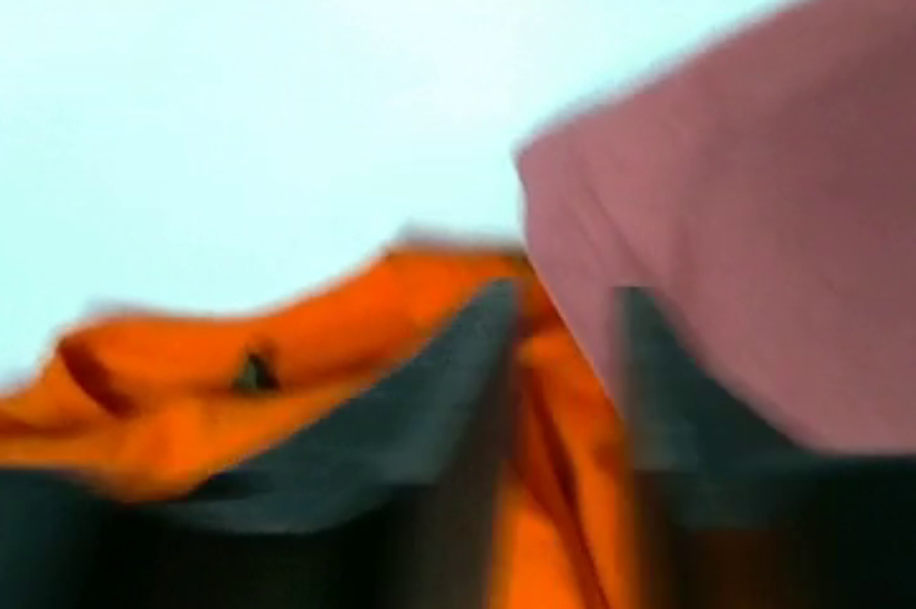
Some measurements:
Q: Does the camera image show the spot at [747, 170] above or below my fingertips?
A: above
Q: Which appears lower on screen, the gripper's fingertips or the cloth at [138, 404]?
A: the cloth at [138, 404]
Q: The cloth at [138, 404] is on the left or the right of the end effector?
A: left
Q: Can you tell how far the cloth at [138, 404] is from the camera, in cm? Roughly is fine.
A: 31
